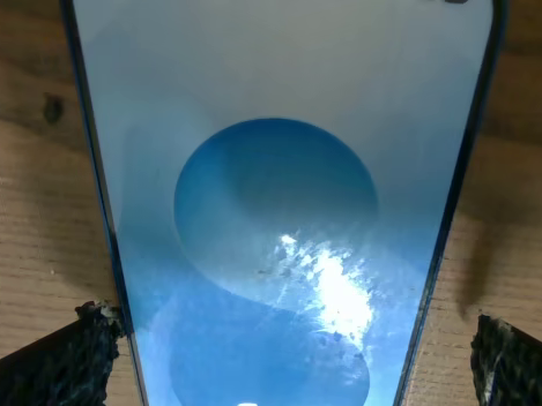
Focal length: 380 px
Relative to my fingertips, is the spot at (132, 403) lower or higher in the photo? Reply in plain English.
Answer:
The spot at (132, 403) is lower in the photo.
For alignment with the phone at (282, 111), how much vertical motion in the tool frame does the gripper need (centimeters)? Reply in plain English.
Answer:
5.7 centimetres up in the tool frame.
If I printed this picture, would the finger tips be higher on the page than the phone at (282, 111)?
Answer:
No.
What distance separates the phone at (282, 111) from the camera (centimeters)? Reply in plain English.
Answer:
That's 7.4 centimetres.
